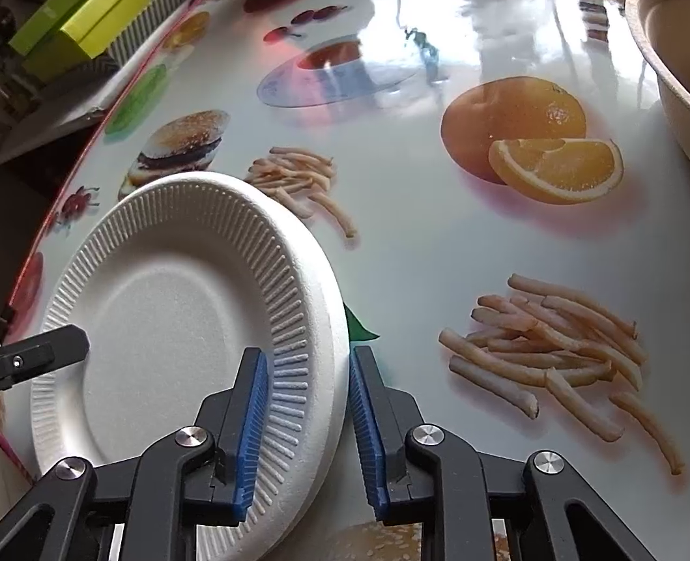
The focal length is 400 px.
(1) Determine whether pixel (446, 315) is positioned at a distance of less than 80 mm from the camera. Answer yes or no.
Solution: No
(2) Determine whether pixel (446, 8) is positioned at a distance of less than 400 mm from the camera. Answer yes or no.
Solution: Yes
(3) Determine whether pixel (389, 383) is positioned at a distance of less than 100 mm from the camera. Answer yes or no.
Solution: No
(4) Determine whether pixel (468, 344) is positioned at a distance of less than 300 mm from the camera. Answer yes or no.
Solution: Yes
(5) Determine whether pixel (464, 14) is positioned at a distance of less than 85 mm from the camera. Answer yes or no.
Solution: No
